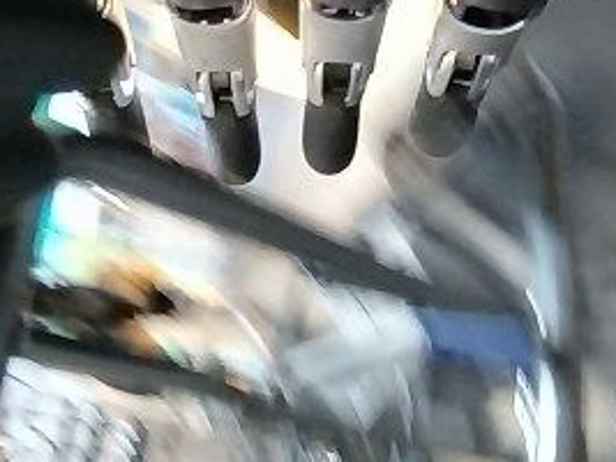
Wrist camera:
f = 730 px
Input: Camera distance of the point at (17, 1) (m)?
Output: 0.057 m
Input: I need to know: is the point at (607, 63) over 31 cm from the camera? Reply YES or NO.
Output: NO
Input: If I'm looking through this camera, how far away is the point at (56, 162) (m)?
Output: 0.066 m
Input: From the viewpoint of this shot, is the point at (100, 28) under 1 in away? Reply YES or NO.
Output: NO
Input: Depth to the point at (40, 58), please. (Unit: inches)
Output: 2.4 in
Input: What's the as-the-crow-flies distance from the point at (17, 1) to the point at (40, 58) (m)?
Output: 0.004 m
